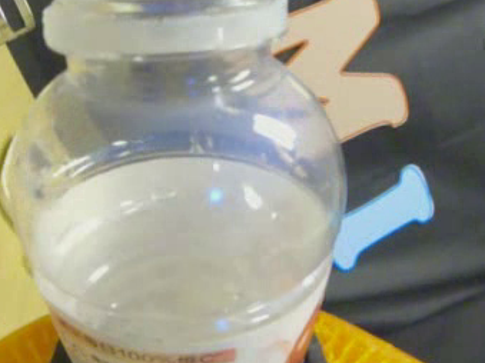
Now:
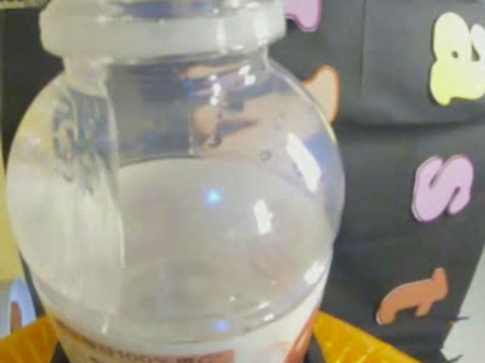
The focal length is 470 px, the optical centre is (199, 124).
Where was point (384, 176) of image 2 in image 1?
[455, 58]
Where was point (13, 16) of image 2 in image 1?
[35, 40]
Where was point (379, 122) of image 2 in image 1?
[428, 6]
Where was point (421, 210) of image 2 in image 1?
out of view
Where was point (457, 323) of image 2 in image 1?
out of view
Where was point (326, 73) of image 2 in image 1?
out of view
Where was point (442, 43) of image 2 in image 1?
out of view
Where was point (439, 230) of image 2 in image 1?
out of view
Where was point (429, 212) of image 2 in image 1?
out of view
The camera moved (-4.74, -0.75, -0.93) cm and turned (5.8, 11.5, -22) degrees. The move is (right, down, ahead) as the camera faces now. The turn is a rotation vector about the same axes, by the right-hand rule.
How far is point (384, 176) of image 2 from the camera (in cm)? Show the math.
In image 1: (455, 58)
Lens distortion: too large to triangulate
Depth ~ 103.9 cm
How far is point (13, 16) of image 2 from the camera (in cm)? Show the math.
In image 1: (35, 40)
Lens distortion: too large to triangulate
Depth ~ 72.6 cm
